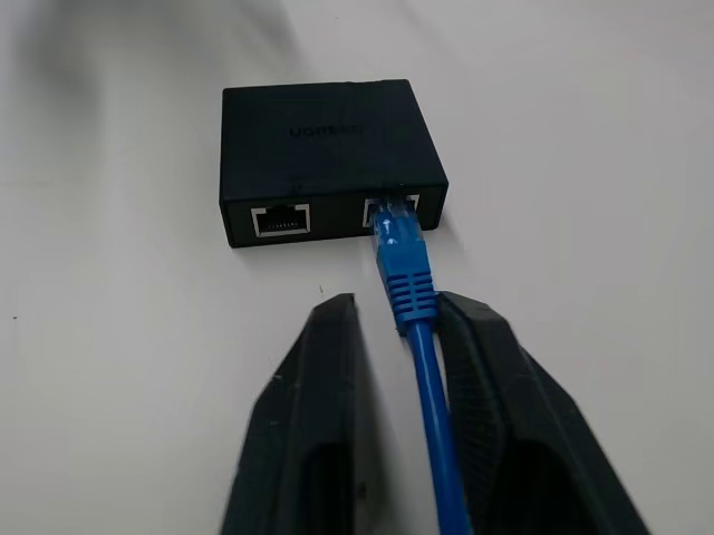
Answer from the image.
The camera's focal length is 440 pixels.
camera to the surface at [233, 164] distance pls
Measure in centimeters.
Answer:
It's about 10.8 cm away.
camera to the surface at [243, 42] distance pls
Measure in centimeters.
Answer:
It's about 16.8 cm away.
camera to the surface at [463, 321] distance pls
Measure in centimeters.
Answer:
It's about 8.0 cm away.
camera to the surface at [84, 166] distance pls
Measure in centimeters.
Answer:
It's about 12.9 cm away.
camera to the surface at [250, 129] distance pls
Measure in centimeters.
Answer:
It's about 11.5 cm away.
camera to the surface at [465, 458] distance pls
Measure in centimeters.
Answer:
It's about 7.5 cm away.
